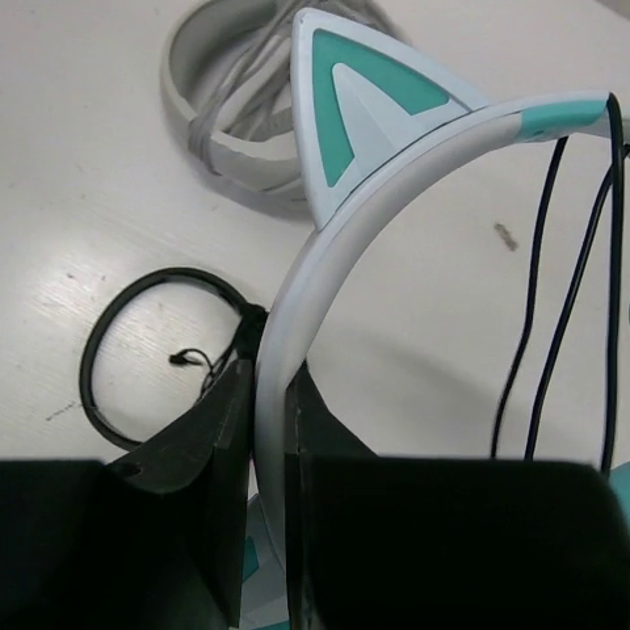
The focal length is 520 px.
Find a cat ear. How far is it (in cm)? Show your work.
Position in the image: (372, 95)
Opposite edges: (295, 22), (395, 155)
Size in the image = √((395 − 295)² + (155 − 22)²) = 166 px
Physical size ≈ 3.9 cm
Distance = focal length × physical size / size in the image = 520 × 3.9 / 166 = 12.2 cm
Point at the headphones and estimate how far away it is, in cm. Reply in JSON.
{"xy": [386, 124], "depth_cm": 12.5}
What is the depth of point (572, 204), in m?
0.515
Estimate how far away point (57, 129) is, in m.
0.436
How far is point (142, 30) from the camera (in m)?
0.464
